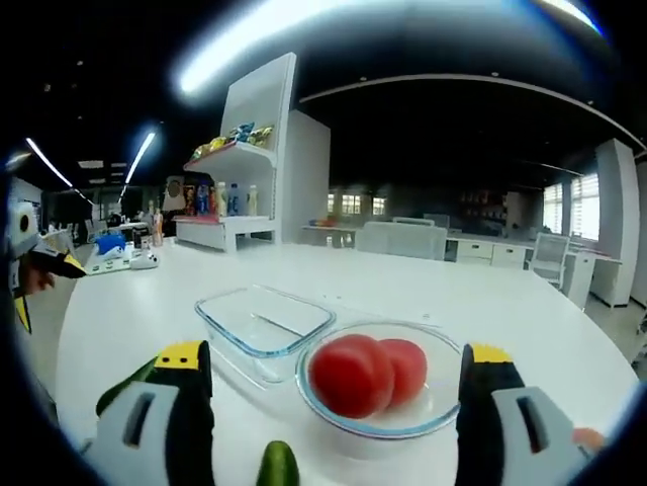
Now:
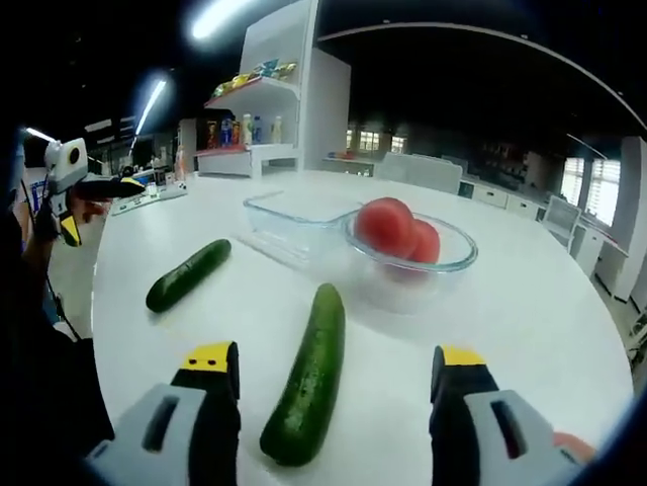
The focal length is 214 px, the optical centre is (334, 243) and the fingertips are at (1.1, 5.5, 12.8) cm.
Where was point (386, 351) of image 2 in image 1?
out of view
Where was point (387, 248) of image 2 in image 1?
[350, 409]
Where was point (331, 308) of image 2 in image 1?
[280, 479]
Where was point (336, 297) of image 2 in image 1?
[287, 462]
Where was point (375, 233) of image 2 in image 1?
[334, 391]
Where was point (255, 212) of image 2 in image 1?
[207, 323]
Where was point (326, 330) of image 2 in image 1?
out of view
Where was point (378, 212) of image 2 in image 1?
[337, 360]
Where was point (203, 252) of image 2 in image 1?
[152, 366]
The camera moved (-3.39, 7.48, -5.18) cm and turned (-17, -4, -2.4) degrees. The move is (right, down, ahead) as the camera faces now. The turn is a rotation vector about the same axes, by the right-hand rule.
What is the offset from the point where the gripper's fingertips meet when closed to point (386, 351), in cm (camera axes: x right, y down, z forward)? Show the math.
Match in image 1: out of view, so can't triangulate
Estimated depth ≈ 16.4 cm
Right of the camera ≈ 4.5 cm
Down from the camera ≈ 9.4 cm
From the fingertips = (right, down, depth) − fingertips = (4.5, 9.4, 16.4) − (1.1, 5.5, 12.8) = (3.4, 3.9, 3.6) cm
Between the fingers? no
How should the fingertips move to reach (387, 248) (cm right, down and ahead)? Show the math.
Match in image 1: (350, 409)
Lens distortion: too large to triangulate
Estimated depth ≈ 19.6 cm
Right of the camera = (x − centre x) × depth ÷ focal length = (387 − 334) × 19.6 ÷ 214 = 4.9 cm
Down from the camera = (y − centre y) × depth ÷ focal length = (248 − 243) × 19.6 ÷ 214 = 0.5 cm
From the fingertips = (right, down, depth) − fingertips = (4.9, 0.5, 19.6) − (1.1, 5.5, 12.8) = (3.8, -5.0, 6.8) cm
Between the fingers? no
